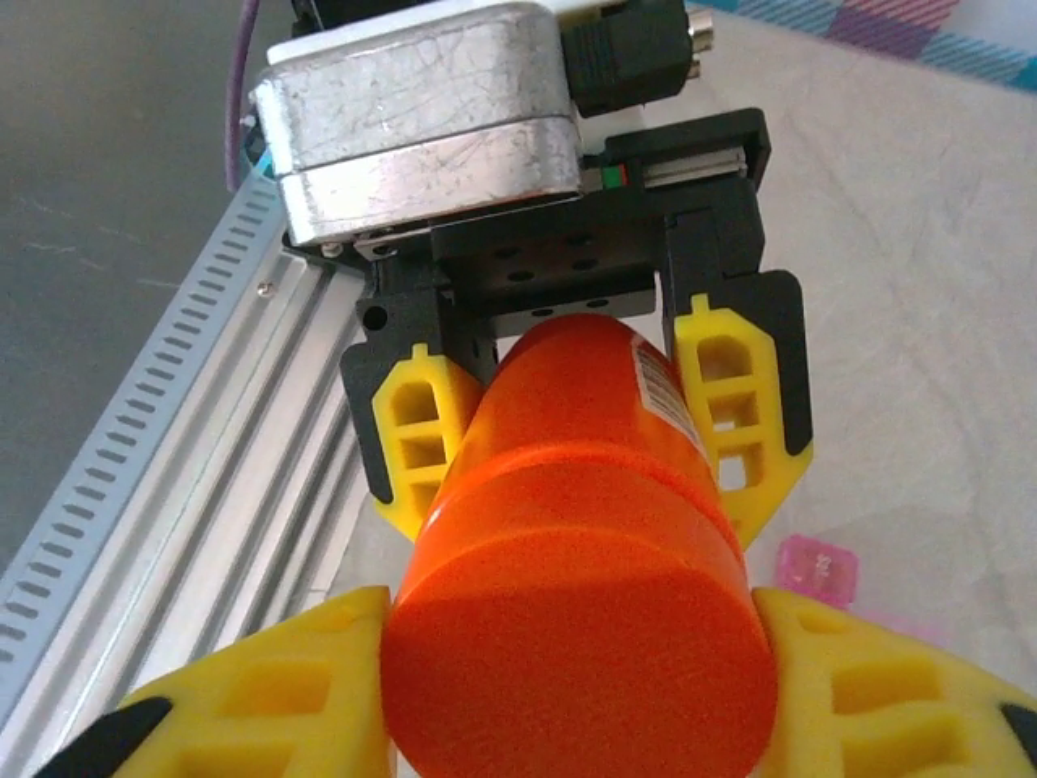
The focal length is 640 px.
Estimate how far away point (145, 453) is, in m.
0.366
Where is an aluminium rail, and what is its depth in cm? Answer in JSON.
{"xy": [180, 422], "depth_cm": 37.4}
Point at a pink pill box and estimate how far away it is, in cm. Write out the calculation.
Position in the image: (814, 568)
Edge pixels: (777, 556), (856, 583)
Span in the image = √((856 − 777)² + (583 − 556)²) = 83 px
Actual span ≈ 4.2 cm
Distance from the camera = focal length × actual span ÷ span in the image = 640 × 4.2 ÷ 83 = 32.4 cm
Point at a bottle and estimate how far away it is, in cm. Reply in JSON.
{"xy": [584, 537], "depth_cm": 6.9}
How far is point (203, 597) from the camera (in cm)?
33.8
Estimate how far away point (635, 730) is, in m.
0.070
